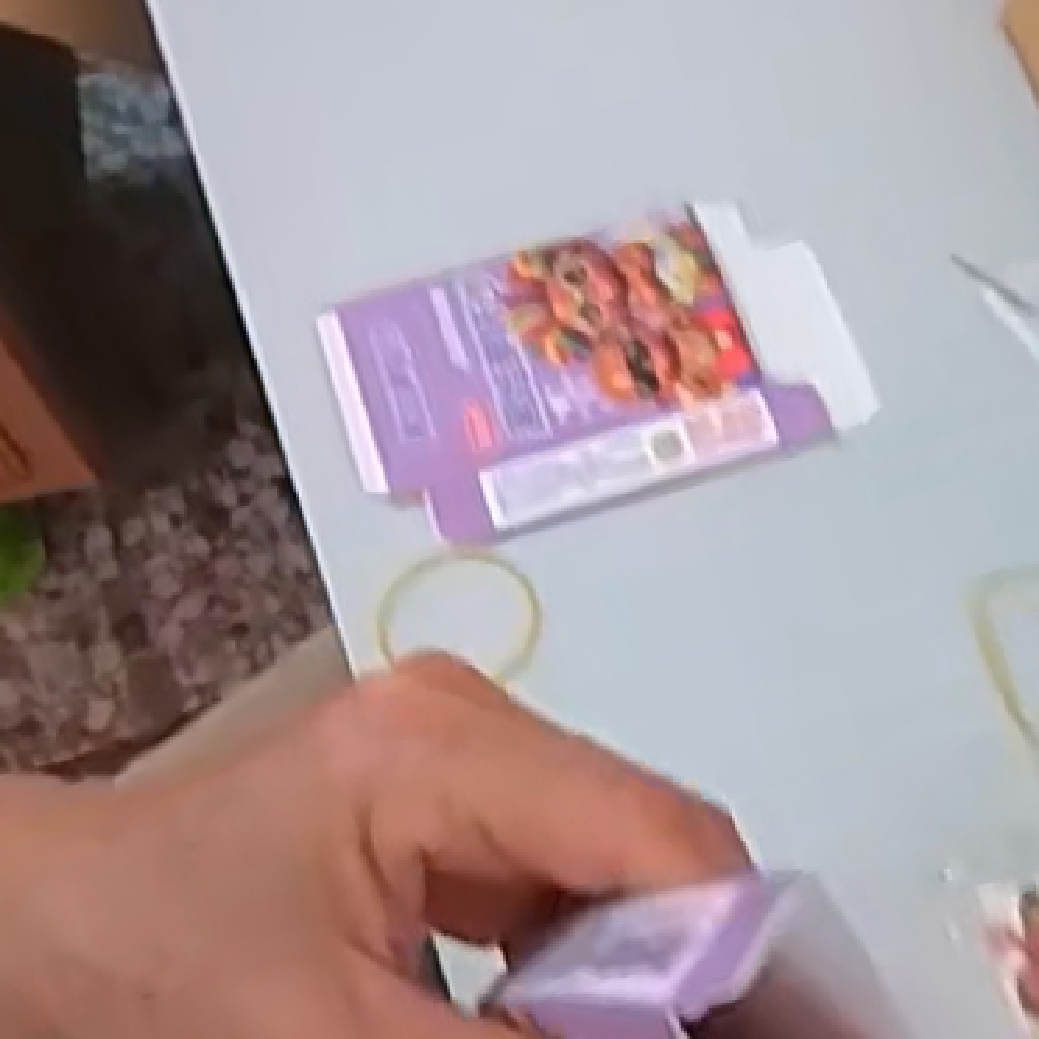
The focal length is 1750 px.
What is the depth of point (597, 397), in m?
0.510
